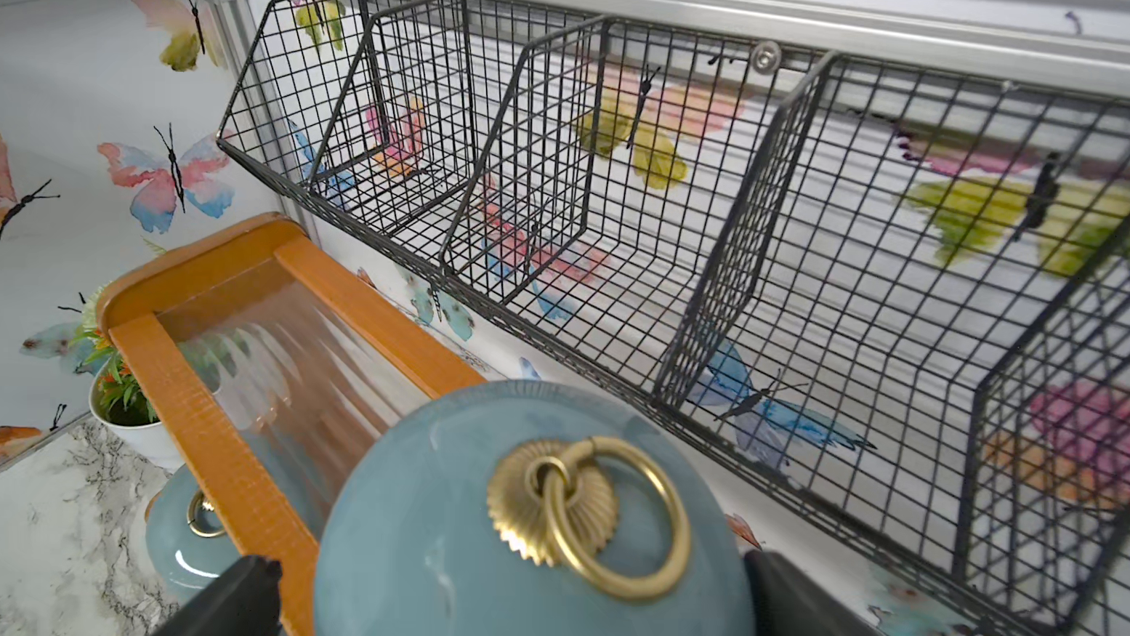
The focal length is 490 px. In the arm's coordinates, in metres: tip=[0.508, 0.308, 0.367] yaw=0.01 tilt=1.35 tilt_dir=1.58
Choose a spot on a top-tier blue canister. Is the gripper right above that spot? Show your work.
Top-tier blue canister: at (533, 576)
Spot straight below the gripper: (498, 585)
Offset right in the image ≈ 0.006 m
Offset up in the image ≈ -0.009 m
Image right, in the arm's axes = (cos(yaw), sin(yaw)) = (cos(0.01), sin(0.01)) = (1.000, 0.010)
Image up, in the arm's axes = (-sin(yaw), cos(yaw)) = (-0.010, 1.000)
Move = offset right × image right + offset up × image up = 0.006 × (1.000, 0.010) + (-0.009) × (-0.010, 1.000) = (0.006, -0.009) m
Target = tip + move = (0.508, 0.308) + (0.006, -0.009) = (0.514, 0.299) m
Distance to move = √(0.006² + (-0.009)²) = 0.011 m
Lined up (within 0.02 m)? 0.011 < 0.02, so yes
